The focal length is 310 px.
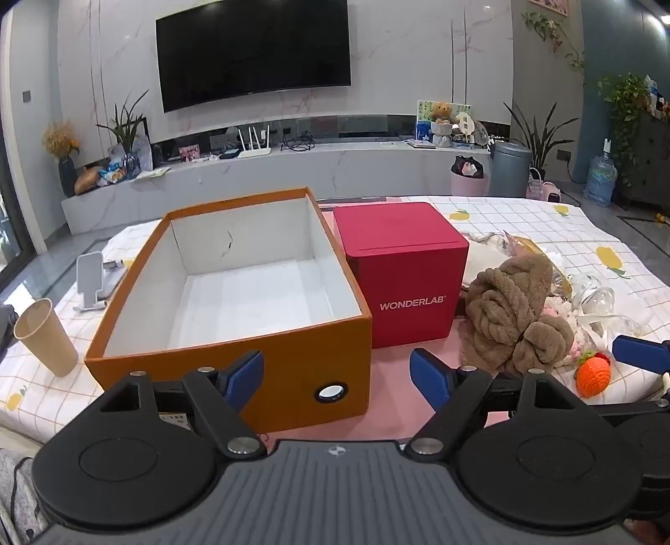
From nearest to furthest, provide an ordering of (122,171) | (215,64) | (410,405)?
(410,405)
(215,64)
(122,171)

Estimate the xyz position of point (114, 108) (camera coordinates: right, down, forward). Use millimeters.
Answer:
(-1544, -1196, 1509)

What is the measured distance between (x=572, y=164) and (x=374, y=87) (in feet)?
5.932

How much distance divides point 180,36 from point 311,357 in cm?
207.1

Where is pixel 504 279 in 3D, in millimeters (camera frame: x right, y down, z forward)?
(167, -2, 279)

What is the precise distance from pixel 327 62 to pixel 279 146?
1.990 ft

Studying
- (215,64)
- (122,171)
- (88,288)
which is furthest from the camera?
(122,171)

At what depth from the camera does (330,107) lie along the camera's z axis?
5.699 ft

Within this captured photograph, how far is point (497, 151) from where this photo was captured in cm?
159.4

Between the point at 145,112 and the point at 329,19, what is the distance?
1317mm

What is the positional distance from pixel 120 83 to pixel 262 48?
1.041 m

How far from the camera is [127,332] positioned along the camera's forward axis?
235mm

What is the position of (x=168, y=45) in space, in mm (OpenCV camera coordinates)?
(-1018, -1431, 1285)

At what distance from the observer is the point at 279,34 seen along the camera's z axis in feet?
4.451

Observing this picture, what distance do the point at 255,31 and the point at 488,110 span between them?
1600 millimetres

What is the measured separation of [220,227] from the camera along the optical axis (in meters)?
0.415

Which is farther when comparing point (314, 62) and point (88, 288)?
point (314, 62)

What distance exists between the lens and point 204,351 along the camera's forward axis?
0.580ft

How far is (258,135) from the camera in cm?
175.9

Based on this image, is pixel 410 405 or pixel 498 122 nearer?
pixel 410 405

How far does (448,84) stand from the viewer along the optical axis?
165.7 cm

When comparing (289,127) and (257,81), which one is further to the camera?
(289,127)

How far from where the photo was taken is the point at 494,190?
1.704m
